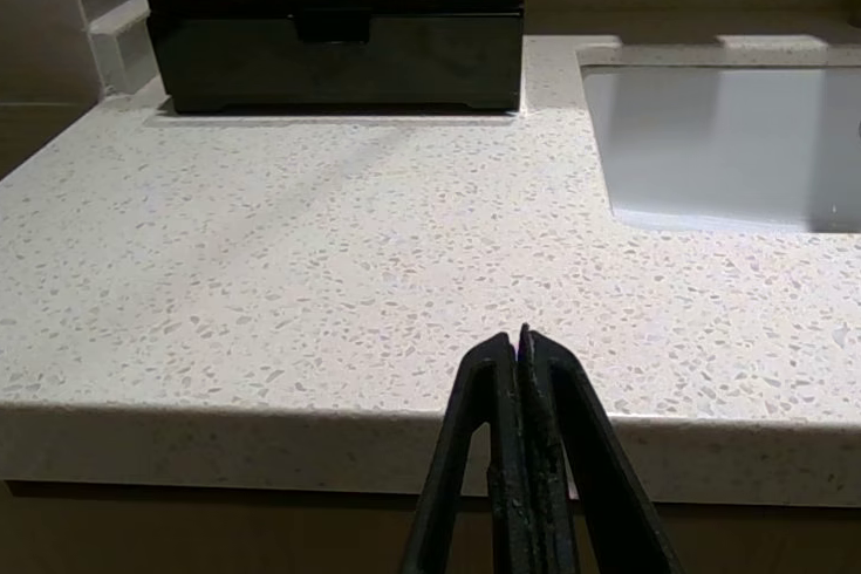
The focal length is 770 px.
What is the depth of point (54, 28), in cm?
47.0
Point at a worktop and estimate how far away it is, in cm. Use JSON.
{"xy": [291, 273], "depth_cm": 31.9}
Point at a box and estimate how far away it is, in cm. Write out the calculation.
Pixel: (343, 61)
Edge pixels: (151, 40), (523, 40)
Apparent span = 523 - 151 = 372 px
Actual span ≈ 21.3 cm
Depth = focal length · actual span / apparent span = 770 · 21.3 / 372 = 44.1 cm
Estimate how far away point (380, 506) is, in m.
0.292
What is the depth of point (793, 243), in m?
0.334
